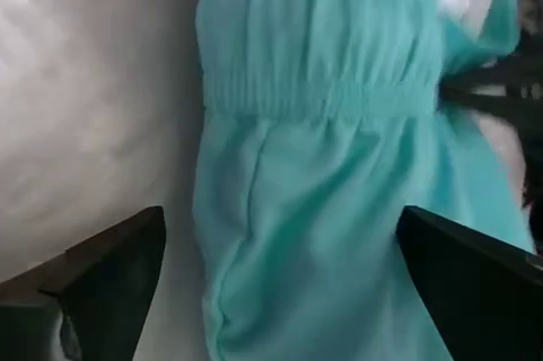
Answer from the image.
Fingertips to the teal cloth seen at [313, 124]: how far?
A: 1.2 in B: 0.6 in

A

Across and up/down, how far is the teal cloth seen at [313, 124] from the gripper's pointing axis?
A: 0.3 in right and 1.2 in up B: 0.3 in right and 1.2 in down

A

